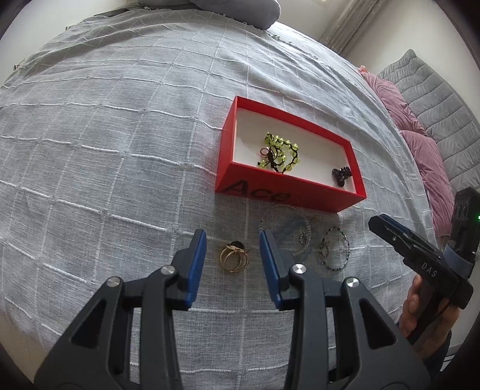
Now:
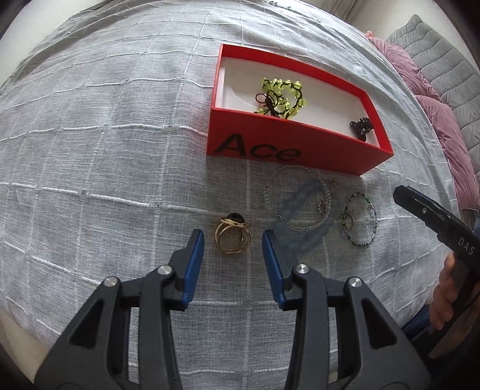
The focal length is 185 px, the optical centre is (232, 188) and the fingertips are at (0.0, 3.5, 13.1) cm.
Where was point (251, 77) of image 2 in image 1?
[256, 127]
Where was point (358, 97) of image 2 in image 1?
[342, 146]
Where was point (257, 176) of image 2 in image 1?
[254, 212]
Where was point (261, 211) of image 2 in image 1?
[255, 240]
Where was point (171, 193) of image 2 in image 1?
[187, 222]
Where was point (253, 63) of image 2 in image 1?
[259, 115]
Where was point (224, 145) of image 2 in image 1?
[232, 186]
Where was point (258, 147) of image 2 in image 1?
[258, 190]
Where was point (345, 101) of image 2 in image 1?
[330, 150]
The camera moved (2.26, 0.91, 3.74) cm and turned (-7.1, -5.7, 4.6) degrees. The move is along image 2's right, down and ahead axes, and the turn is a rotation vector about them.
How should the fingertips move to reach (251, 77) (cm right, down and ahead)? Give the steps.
Same point in image 1: (256, 127)
Lens distortion: too large to triangulate
Estimated depth ≈ 14.3 cm
Right of the camera ≈ 1.7 cm
Down from the camera ≈ -10.0 cm
From the fingertips = (right, down, depth) − fingertips = (1.7, -10.0, 14.3) − (0.0, 3.5, 13.1) = (1.7, -13.5, 1.2) cm
Between the fingers? no
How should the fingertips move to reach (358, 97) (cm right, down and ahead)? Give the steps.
Same point in image 1: (342, 146)
Lens distortion: too large to triangulate
Estimated depth ≈ 16.7 cm
Right of the camera ≈ 15.6 cm
Down from the camera ≈ -11.3 cm
From the fingertips = (right, down, depth) − fingertips = (15.6, -11.3, 16.7) − (0.0, 3.5, 13.1) = (15.6, -14.8, 3.6) cm
Between the fingers? no
